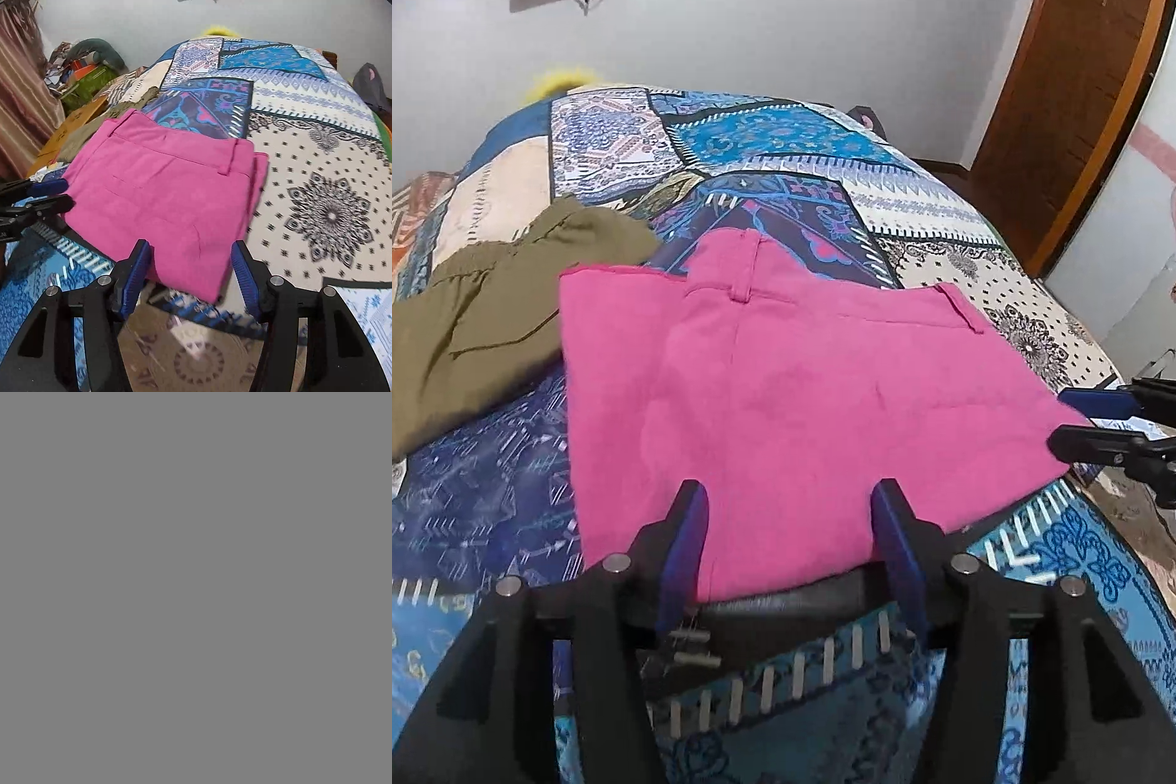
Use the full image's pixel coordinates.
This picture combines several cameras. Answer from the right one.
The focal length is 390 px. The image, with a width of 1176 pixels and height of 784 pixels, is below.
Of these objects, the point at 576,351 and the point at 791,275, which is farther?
the point at 791,275

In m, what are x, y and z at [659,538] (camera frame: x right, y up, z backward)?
(-0.030, -0.036, -0.085)

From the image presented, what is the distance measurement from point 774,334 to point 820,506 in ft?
0.27

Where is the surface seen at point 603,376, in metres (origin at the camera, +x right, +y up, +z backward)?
(-0.075, 0.007, -0.148)

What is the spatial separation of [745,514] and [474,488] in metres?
0.15

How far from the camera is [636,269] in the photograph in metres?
0.19

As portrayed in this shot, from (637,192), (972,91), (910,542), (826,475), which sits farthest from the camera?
(972,91)

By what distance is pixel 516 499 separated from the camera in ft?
0.44

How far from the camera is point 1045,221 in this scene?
1.50 m

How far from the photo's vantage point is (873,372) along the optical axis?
0.17 meters

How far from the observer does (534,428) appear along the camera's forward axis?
0.16 metres

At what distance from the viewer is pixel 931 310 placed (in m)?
0.23

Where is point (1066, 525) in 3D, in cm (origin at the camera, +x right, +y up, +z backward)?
(12.5, -5.9, -12.8)

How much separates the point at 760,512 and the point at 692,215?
0.21 m

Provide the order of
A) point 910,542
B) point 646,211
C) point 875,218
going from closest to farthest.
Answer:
1. point 910,542
2. point 646,211
3. point 875,218

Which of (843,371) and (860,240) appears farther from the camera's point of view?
(860,240)

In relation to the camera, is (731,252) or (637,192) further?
(637,192)

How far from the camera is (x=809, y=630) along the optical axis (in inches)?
4.11

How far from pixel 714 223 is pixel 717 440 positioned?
6.89 inches

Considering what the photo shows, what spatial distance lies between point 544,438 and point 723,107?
0.58m

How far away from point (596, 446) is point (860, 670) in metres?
0.12

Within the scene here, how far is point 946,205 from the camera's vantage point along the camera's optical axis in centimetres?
38.6

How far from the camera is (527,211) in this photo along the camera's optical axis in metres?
0.33
